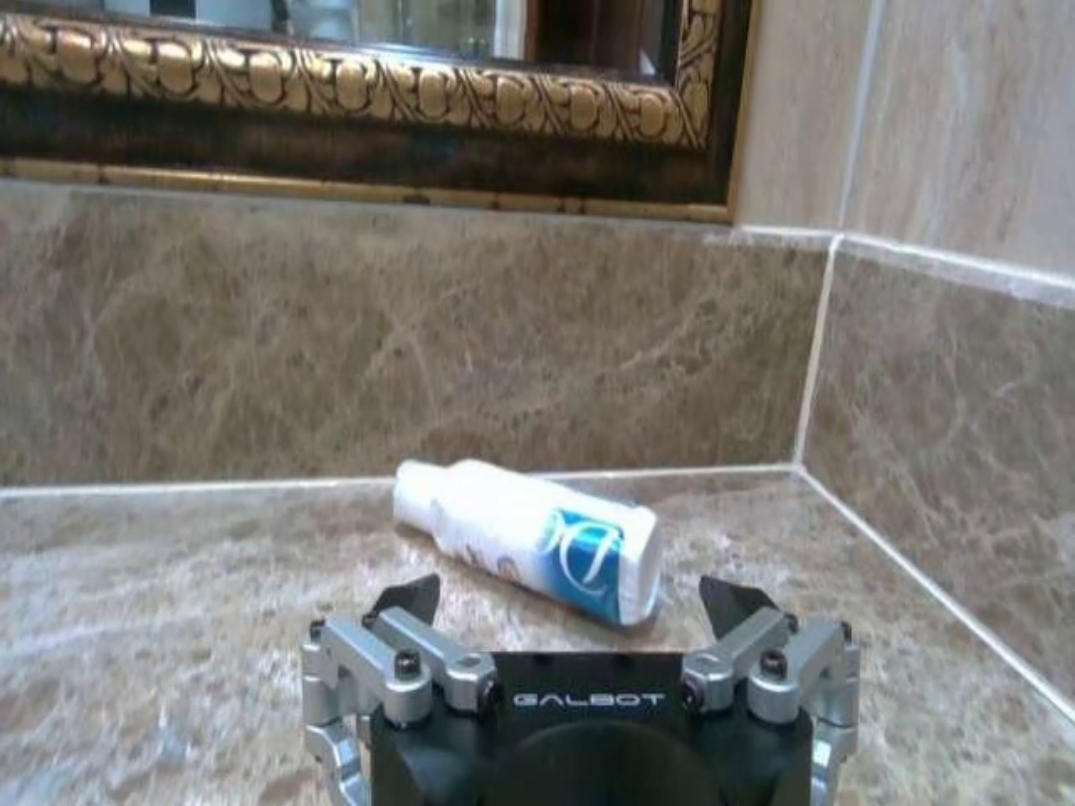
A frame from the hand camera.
Q: Roughly how long would you say the white-and-blue tube located at (528, 539) is, in inches?
A: 5.5
Q: Give me the range from the camera to the white-and-blue tube located at (528, 539). Report lengths in inches.
A: 9.5
